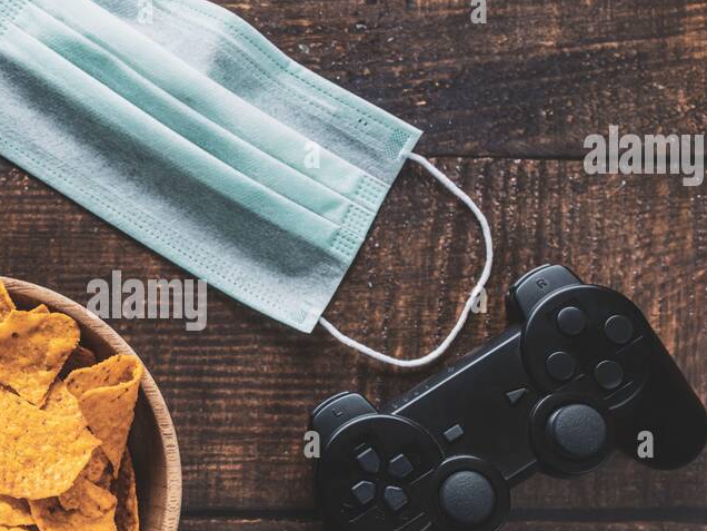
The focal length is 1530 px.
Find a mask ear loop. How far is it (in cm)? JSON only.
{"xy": [465, 305], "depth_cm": 63.8}
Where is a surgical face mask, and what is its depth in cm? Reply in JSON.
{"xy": [179, 123], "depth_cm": 63.2}
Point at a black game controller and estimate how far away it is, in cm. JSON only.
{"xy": [494, 438], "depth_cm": 61.3}
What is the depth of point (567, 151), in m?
0.644
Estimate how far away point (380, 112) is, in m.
0.636
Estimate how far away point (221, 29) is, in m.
0.634
